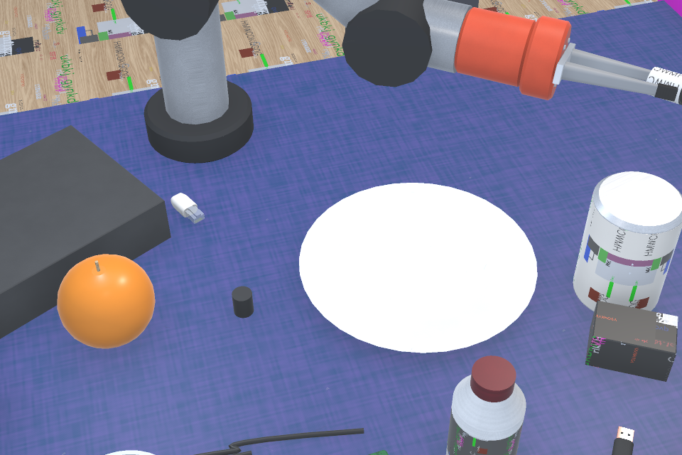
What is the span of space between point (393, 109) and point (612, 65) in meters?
0.244

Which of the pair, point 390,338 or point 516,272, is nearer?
point 390,338

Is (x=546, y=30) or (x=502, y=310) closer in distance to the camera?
(x=502, y=310)

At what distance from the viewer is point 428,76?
1090 millimetres

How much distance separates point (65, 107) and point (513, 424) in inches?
24.98

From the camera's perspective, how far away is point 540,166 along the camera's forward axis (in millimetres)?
972

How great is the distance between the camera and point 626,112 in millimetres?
1037

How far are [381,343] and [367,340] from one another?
0.040 feet

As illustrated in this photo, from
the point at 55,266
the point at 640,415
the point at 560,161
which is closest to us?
the point at 640,415

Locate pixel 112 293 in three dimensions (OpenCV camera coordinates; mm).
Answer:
(-181, 53, 759)

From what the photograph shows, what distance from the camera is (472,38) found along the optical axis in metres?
0.885

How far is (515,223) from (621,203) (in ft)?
0.453

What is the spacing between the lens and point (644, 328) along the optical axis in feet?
2.522

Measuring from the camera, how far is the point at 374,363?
31.13 inches

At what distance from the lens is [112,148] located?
3.276 ft

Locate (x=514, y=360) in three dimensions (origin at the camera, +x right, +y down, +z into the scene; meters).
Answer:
(0.143, 0.109, 0.792)

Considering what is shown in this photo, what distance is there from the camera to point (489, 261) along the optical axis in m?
0.866
